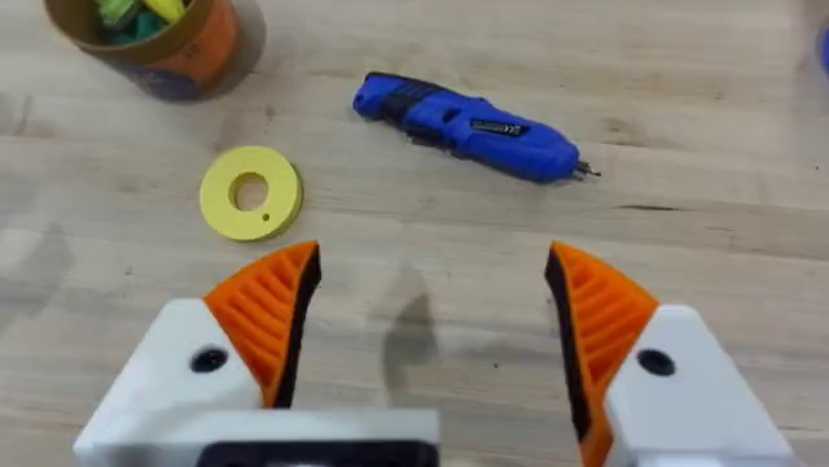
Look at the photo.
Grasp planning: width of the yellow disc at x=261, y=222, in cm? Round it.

Approximately 9 centimeters

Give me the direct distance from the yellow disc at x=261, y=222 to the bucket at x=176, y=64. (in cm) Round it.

Approximately 15 centimeters

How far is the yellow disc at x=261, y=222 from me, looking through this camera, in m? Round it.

Approximately 0.42 meters

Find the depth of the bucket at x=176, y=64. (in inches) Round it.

Approximately 16 inches

